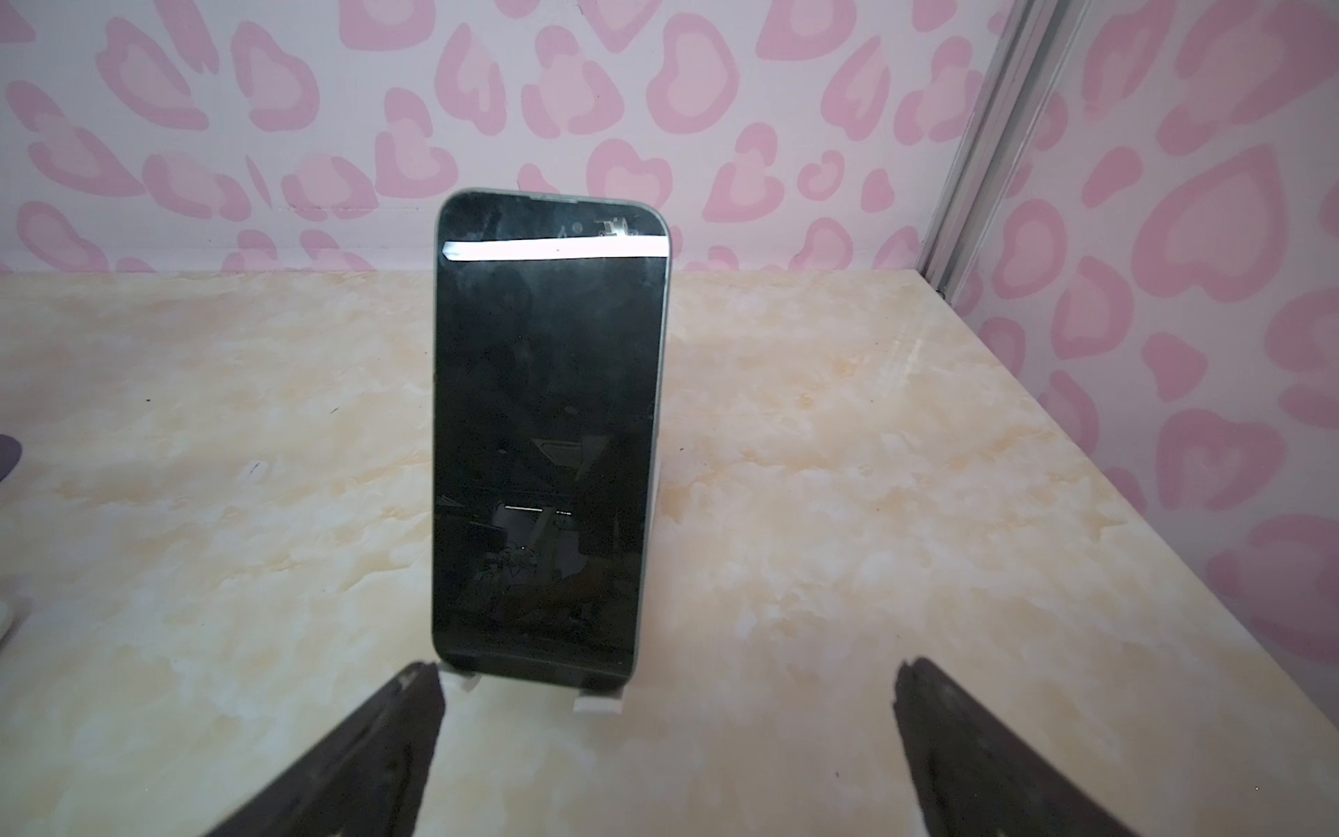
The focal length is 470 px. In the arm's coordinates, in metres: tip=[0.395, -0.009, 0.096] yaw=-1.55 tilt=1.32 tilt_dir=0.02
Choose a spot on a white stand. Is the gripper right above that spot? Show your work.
White stand: pixel (598, 702)
Going straight down, the gripper lands at: (658, 806)
Offset right in the image ≈ -0.020 m
Offset up in the image ≈ 0.022 m
Image right, in the arm's axes = (cos(yaw), sin(yaw)) = (cos(-1.55), sin(-1.55)) = (0.021, -1.000)
Image up, in the arm's axes = (-sin(yaw), cos(yaw)) = (1.000, 0.021)
Move = offset right × image right + offset up × image up = -0.020 × (0.021, -1.000) + 0.022 × (1.000, 0.021) = (0.022, 0.020) m
Goal = tip + move = (0.395, -0.009) + (0.022, 0.020) = (0.417, 0.011) m
Distance to move = √(0.022² + 0.020²) = 0.030 m
Lined up (within 0.02 m)? 0.030 ≥ 0.02, so no
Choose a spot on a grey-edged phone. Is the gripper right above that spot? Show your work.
Grey-edged phone: pixel (551, 448)
Going straight down, the gripper lands at: (658, 806)
Offset right in the image ≈ -0.034 m
Offset up in the image ≈ 0.068 m
Image right, in the arm's axes = (cos(yaw), sin(yaw)) = (cos(-1.55), sin(-1.55)) = (0.021, -1.000)
Image up, in the arm's axes = (-sin(yaw), cos(yaw)) = (1.000, 0.021)
Move = offset right × image right + offset up × image up = -0.034 × (0.021, -1.000) + 0.068 × (1.000, 0.021) = (0.067, 0.035) m
Goal = tip + move = (0.395, -0.009) + (0.067, 0.035) = (0.462, 0.026) m
Distance to move = √(0.067² + 0.035²) = 0.076 m
Lined up (within 0.02 m)? 0.076 ≥ 0.02, so no
